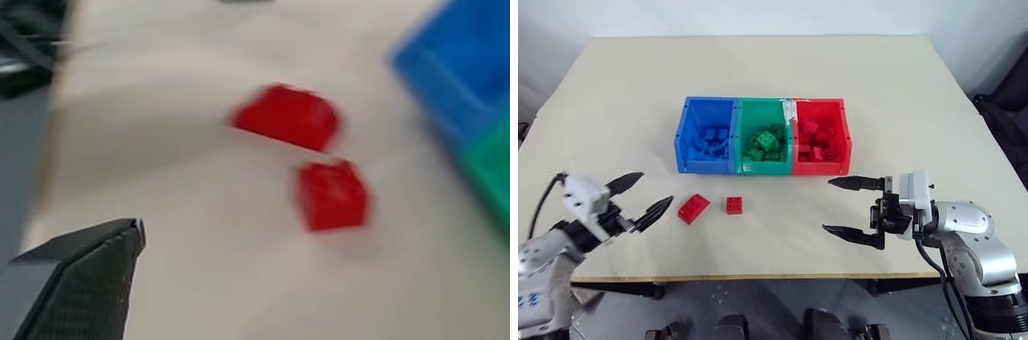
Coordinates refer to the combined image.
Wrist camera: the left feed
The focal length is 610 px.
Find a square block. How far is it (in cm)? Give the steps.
Location: (332, 194)
Endpoints: (295, 200), (367, 192)
Size in pixels = sqrt((367 - 295)**2 + (200 - 192)**2) = 72 px
True size ~ 3.6 cm
Distance from the camera = focal length * true size / size in pixels = 610 * 3.6 / 72 = 30.5 cm
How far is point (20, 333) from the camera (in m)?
0.062
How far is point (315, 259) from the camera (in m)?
0.273
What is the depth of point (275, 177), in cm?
32.4
